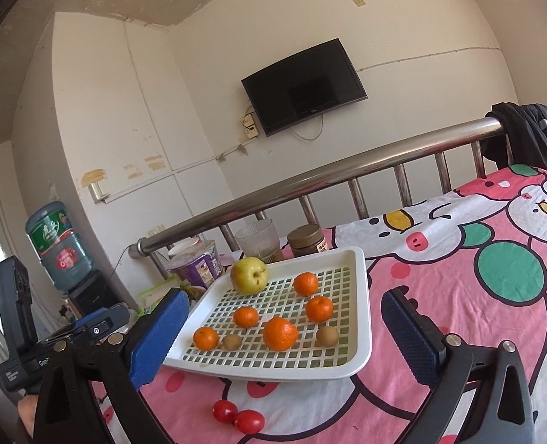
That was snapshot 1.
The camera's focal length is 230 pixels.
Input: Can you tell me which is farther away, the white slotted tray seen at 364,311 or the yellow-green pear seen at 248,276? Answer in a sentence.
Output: The yellow-green pear is farther.
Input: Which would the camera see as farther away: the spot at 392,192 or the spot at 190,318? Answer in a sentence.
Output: The spot at 392,192, it's more distant.
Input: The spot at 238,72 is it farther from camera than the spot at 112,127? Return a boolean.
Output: true
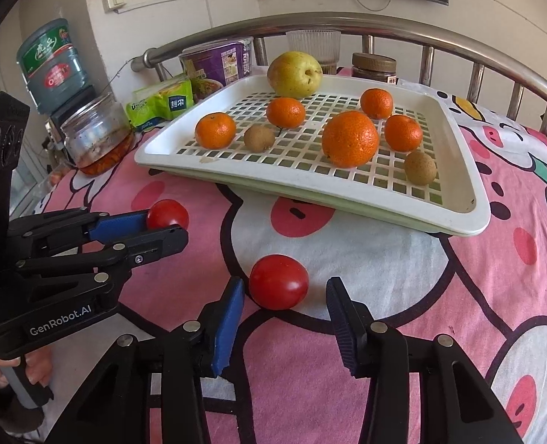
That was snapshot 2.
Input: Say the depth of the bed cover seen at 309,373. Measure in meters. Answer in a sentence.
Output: I'd estimate 0.098 m.
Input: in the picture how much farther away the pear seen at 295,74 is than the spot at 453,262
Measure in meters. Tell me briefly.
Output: Roughly 0.118 m.
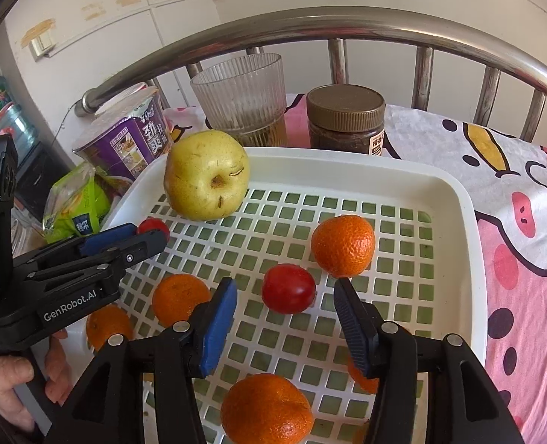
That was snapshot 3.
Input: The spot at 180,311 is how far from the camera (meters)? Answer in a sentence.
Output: It's roughly 0.119 m from the lens.
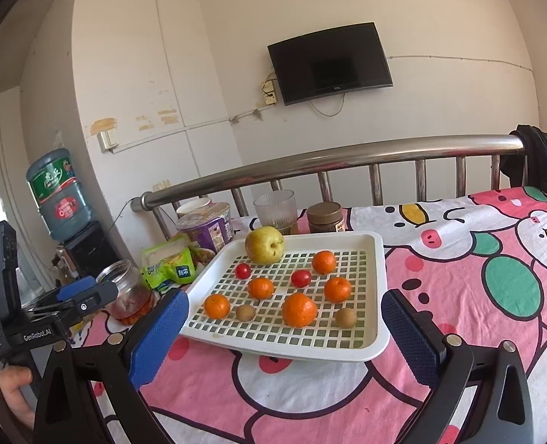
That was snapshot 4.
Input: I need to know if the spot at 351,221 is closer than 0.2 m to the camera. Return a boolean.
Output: false
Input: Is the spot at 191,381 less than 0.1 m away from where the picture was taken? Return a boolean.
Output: false
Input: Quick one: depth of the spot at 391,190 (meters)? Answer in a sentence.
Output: The depth is 1.509 m.
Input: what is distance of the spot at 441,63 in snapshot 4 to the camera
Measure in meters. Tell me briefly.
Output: Around 0.964 m.
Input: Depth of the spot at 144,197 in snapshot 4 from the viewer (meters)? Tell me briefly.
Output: 0.863 m.
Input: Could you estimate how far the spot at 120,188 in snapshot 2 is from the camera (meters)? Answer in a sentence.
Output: I'd estimate 0.226 m.
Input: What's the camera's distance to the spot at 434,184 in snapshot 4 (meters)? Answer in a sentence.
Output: The depth is 1.374 m.
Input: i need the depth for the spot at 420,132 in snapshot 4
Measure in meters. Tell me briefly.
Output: Approximately 1.259 m.
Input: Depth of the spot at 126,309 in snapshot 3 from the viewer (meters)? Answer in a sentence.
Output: Its depth is about 0.157 m.
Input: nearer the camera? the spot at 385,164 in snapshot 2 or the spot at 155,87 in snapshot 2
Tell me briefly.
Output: Closer: the spot at 385,164 in snapshot 2
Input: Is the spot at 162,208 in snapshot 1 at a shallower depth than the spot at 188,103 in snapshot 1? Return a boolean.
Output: true
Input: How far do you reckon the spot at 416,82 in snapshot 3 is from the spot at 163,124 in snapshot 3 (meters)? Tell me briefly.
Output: Just about 0.385 m.
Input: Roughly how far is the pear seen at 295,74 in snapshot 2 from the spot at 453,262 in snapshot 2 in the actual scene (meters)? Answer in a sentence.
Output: It comes to 0.257 m.
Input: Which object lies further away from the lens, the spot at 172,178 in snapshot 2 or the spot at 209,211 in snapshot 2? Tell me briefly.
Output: The spot at 172,178 in snapshot 2, by depth.
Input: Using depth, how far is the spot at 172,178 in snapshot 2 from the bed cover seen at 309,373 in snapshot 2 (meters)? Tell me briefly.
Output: ~0.212 m
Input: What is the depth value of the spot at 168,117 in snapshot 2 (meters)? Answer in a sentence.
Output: It's roughly 0.307 m from the lens.
